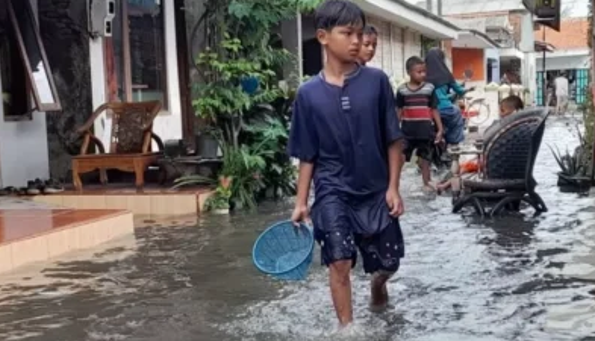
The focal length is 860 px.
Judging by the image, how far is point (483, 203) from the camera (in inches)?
325

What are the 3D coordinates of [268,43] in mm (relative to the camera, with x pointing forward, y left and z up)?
(10360, 345, 1530)

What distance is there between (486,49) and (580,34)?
40.9 feet

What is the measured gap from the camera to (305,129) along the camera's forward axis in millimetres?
4432

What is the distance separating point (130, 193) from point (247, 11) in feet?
7.97

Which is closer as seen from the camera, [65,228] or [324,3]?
[324,3]

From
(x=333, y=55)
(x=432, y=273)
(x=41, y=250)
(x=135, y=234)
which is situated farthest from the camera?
(x=135, y=234)

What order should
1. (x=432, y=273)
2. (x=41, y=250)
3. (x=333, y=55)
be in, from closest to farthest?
(x=333, y=55), (x=432, y=273), (x=41, y=250)

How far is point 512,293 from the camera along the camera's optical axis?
5.14 meters

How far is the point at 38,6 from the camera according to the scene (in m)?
11.3

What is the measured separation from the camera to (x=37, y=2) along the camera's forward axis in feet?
37.0

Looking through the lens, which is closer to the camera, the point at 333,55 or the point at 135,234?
the point at 333,55

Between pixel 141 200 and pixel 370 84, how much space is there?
5.79m

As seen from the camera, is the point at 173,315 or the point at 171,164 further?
the point at 171,164

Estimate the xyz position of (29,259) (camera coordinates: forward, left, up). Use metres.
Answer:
(6.91, 2.11, -0.70)

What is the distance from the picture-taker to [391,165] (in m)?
4.48

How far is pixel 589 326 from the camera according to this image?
431cm

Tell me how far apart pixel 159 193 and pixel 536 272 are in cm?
510

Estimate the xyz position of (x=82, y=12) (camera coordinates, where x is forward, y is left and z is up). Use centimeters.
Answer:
(1136, 281, 206)

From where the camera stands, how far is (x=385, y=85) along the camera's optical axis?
4.37 m

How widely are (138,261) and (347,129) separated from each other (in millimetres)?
3071

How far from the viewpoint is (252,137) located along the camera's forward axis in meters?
10.1

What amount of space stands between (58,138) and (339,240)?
8.04m
